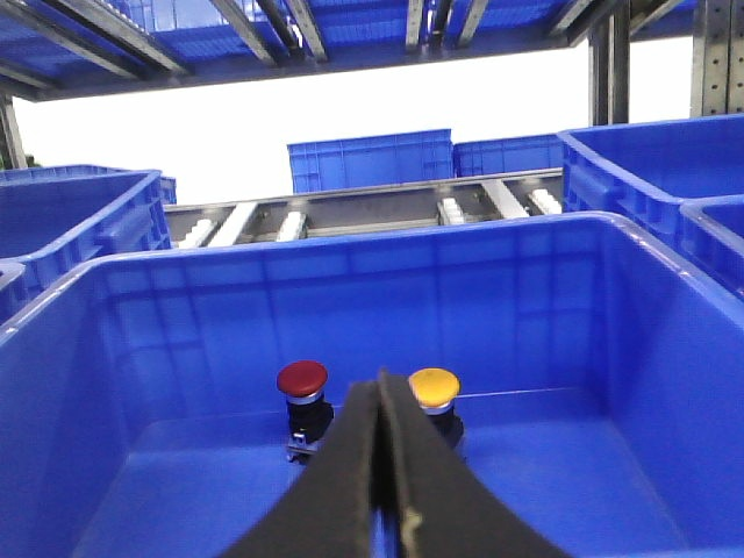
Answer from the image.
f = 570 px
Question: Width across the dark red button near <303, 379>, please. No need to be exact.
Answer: 4 cm

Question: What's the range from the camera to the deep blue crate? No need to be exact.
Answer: 48 cm

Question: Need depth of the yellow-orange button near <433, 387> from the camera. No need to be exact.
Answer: 41 cm

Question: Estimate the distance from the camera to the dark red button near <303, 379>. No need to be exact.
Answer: 43 cm

